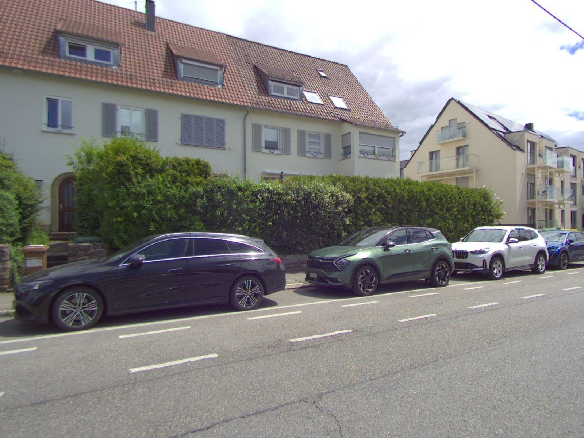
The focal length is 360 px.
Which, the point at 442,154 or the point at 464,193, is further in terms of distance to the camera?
the point at 442,154

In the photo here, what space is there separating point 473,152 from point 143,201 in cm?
2970

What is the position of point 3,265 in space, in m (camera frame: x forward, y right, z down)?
(8.26, -6.41, 0.99)

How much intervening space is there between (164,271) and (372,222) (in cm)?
894

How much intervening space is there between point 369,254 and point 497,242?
540 cm

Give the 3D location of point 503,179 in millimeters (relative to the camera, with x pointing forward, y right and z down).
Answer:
(29043, 17440, -3171)

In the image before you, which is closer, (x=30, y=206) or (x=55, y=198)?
(x=30, y=206)

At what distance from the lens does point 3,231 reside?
9.32 metres

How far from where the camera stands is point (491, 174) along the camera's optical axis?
1172 inches

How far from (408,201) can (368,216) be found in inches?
90.9

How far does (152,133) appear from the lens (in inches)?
699

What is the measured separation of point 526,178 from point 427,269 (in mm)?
26797

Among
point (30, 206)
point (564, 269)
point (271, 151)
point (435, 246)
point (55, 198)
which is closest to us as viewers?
point (435, 246)

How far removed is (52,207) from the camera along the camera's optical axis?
16017mm

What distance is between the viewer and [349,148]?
70.8 ft

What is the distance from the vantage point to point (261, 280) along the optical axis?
729 cm

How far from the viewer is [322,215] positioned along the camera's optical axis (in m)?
12.1

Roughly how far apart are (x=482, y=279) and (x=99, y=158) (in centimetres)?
1139

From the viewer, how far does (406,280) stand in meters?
10.6

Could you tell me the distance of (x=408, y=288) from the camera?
8.72m

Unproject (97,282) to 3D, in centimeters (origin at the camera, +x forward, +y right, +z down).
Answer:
(583, -308, 97)

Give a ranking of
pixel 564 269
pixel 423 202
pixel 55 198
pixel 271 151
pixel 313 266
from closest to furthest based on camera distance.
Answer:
pixel 313 266, pixel 564 269, pixel 423 202, pixel 55 198, pixel 271 151

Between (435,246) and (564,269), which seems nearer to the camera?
(435,246)
